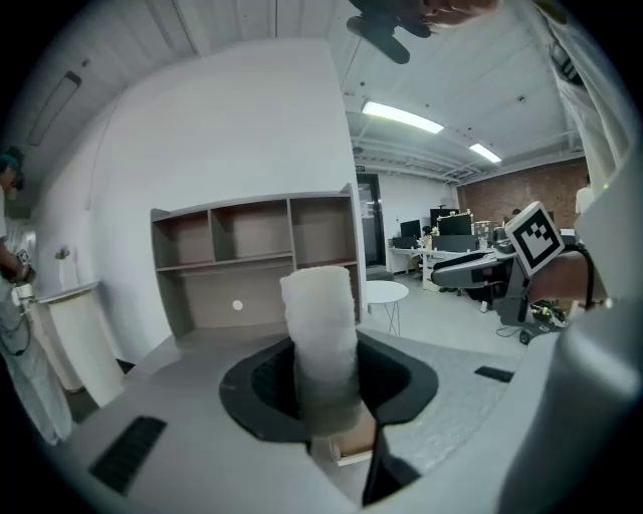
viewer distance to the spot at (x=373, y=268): 3.81 meters
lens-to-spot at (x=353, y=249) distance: 0.64 meters
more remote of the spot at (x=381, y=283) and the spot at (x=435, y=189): the spot at (x=435, y=189)
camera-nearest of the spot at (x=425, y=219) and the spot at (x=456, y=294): the spot at (x=456, y=294)
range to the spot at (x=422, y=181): 3.86 meters
